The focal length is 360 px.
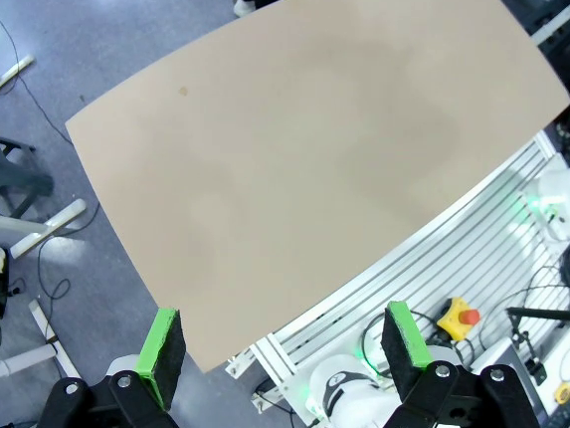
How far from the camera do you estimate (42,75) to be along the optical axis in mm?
1581

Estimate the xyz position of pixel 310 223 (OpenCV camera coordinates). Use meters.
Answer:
(0.048, 0.018, 0.675)

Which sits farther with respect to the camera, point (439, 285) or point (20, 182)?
point (20, 182)

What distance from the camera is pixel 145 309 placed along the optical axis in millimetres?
1480

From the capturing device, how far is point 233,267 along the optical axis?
65.3cm

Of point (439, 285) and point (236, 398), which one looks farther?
point (236, 398)

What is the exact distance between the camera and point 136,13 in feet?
5.456

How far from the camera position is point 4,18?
1619 mm

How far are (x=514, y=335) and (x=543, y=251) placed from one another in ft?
0.850

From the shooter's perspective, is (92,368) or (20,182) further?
(92,368)

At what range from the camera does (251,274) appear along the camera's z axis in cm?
65.4

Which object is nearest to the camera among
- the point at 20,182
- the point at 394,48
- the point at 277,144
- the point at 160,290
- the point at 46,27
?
the point at 160,290

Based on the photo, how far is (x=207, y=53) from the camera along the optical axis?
710 millimetres

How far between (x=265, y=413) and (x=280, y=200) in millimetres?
1213

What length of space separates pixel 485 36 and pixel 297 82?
1.827 feet

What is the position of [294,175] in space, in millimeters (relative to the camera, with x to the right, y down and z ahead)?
(19, -73, 686)

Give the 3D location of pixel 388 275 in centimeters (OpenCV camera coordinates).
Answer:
(24.1, 14.2, 81.0)

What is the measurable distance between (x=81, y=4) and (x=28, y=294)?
166.9 cm

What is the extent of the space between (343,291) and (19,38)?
2.326 metres

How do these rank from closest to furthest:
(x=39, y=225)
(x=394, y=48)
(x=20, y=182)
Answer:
(x=394, y=48), (x=20, y=182), (x=39, y=225)

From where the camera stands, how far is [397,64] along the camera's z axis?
2.427ft

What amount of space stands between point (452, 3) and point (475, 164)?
468 mm

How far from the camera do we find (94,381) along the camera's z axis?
1.409 metres
